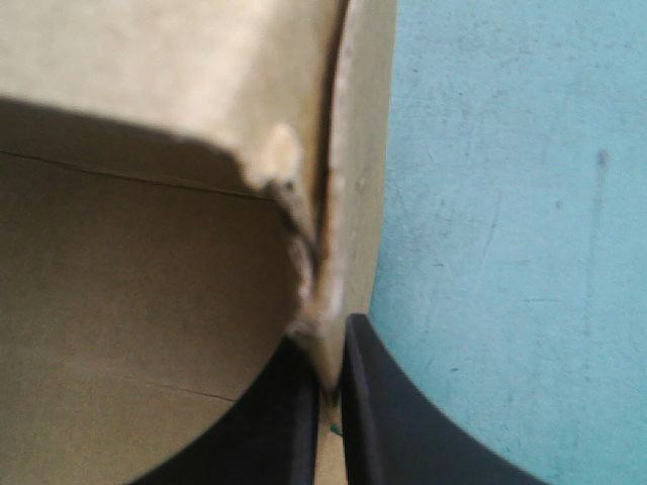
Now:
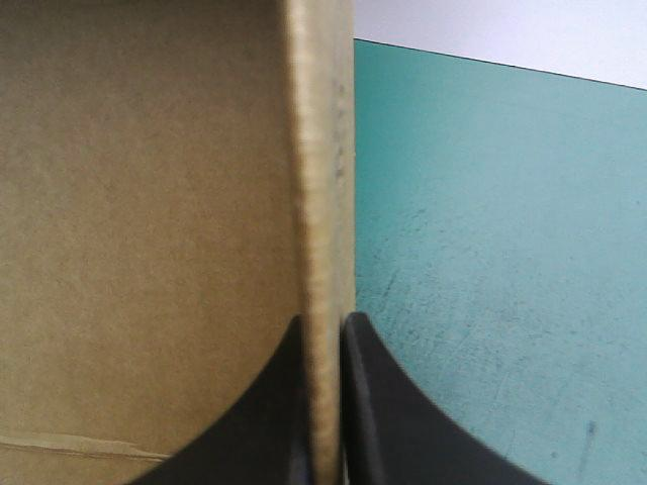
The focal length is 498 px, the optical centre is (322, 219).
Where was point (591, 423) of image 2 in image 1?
[601, 152]
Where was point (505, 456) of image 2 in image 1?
[498, 225]
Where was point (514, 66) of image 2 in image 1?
out of view
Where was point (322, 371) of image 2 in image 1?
moved
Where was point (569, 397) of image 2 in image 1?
[569, 127]
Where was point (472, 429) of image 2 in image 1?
[446, 203]
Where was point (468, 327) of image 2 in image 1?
[415, 70]
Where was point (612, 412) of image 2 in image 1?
[629, 132]
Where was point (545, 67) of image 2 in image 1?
out of view
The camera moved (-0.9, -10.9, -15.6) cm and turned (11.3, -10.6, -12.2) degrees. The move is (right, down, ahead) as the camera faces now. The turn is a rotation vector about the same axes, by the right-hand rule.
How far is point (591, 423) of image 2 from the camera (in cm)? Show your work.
In image 1: (601, 152)
Lens distortion: small
Corrected for the turn = (601, 152) rotated by (-11.3, 10.6, 12.2) degrees = (738, 328)
Disparity in x = 738 - 591 = 147 px
Pixels from centre = 738 - 322 = 416 px
Depth = (focal length × move right - pixels from centre × move ahead) / disparity = (498 × (-0.9) - 416 × (-15.6)) / 147 = (-448.2 - (-6489.6)) / 147 = 6041.4 / 147 = 41.1 cm
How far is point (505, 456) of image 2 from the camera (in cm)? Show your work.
In image 1: (498, 225)
Lens distortion: small
Corrected for the turn = (498, 225) rotated by (-11.3, 10.6, 12.2) degrees = (600, 382)
Disparity in x = 600 - 505 = 95 px
Pixels from centre = 600 - 322 = 278 px
Depth = (focal length × move right - pixels from centre × move ahead) / disparity = (498 × (-0.9) - 278 × (-15.6)) / 95 = (-448.2 - (-4336.8)) / 95 = 3888.6 / 95 = 40.9 cm
